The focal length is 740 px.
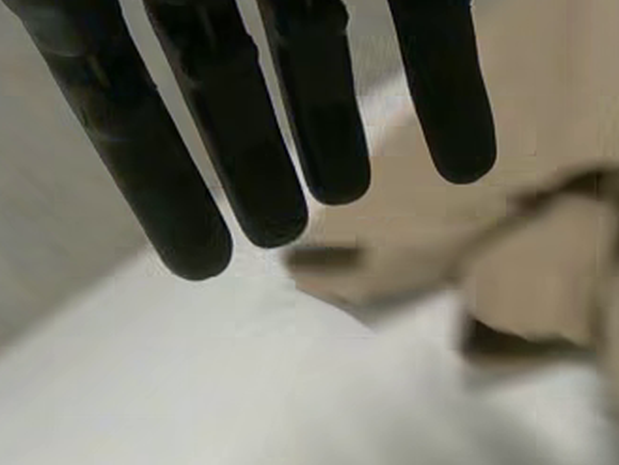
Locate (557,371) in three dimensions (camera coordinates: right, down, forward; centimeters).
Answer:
(8.3, 4.6, 23.5)

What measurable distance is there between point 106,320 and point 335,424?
32.4 cm

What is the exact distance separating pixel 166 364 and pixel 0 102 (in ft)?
1.018

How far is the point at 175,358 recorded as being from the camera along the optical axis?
1.413ft

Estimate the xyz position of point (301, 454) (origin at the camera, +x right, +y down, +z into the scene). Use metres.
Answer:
(-0.003, 0.085, 0.279)

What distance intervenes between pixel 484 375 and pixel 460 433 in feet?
0.089

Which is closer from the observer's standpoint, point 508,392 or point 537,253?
point 508,392

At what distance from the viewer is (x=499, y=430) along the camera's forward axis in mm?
228

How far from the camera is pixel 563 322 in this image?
0.252 m

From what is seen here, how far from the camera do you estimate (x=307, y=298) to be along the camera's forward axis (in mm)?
395

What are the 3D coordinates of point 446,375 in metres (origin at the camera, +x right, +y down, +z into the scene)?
(0.051, 0.053, 0.268)

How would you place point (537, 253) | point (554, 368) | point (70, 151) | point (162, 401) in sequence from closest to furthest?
point (554, 368) < point (537, 253) < point (162, 401) < point (70, 151)

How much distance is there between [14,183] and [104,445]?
32.5 cm

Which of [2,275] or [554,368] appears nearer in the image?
[554,368]

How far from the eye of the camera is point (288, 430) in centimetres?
30.0

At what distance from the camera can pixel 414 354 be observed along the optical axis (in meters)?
0.292

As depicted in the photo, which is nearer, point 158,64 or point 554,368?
point 554,368

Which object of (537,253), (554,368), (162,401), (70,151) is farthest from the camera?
(70,151)

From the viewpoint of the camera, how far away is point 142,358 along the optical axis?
18.19 inches

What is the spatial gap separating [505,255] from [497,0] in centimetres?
49.3

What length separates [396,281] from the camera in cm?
34.4

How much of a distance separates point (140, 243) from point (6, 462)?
0.267 metres

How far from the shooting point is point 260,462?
0.292 meters
